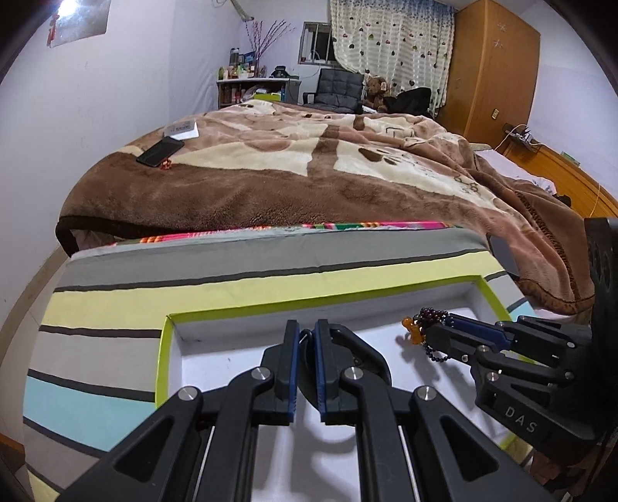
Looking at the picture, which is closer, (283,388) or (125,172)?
(283,388)

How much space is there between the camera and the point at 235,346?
158mm

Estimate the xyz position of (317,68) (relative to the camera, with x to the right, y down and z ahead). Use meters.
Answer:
(0.119, -2.021, 1.810)

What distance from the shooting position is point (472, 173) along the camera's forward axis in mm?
811

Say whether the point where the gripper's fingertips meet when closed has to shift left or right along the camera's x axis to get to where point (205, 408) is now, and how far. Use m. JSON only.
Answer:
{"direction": "left", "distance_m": 0.030}

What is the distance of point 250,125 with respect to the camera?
2.550 ft

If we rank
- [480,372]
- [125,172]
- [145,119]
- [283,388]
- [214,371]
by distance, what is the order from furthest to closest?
[145,119] → [125,172] → [214,371] → [480,372] → [283,388]

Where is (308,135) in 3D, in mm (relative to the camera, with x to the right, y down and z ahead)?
(7, -444, 728)

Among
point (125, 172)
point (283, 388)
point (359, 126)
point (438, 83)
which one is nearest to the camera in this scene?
point (283, 388)

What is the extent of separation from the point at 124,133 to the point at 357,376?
170.3 cm

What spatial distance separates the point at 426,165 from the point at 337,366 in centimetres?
89.1

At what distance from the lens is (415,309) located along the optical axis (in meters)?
0.192

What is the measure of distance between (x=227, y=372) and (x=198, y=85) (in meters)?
2.284

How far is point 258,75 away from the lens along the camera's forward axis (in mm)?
1844

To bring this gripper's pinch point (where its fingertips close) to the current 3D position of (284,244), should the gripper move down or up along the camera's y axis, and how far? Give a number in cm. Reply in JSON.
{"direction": "up", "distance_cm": 5.6}

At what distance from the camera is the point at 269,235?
0.818ft

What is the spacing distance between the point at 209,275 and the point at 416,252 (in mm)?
226

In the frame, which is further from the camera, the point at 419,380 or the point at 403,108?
the point at 403,108

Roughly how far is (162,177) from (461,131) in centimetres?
199.1

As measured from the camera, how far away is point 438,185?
22.79 inches

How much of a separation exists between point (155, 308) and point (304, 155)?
1.901 feet

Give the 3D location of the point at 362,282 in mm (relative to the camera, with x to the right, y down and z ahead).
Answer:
(52, 16, 216)

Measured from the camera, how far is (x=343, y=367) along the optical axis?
0.079 metres

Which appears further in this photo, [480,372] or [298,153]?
[298,153]

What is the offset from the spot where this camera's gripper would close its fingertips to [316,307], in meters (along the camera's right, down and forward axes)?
(0.007, -0.005, 0.033)

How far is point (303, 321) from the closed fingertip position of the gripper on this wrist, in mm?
35

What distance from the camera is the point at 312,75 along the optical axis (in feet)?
6.122
